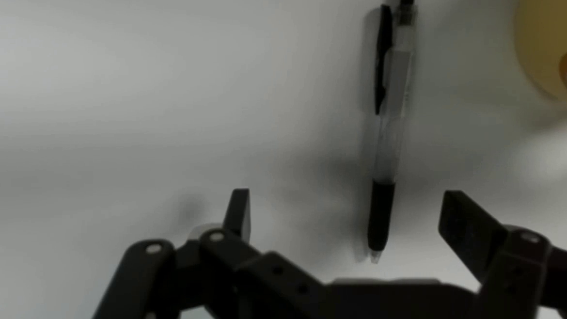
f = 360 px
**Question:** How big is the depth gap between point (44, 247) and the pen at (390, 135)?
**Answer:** 2.9 cm

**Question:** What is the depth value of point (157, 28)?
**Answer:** 15.1 cm

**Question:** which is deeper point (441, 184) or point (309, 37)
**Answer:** point (441, 184)

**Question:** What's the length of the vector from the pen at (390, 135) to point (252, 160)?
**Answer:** 6.7 cm

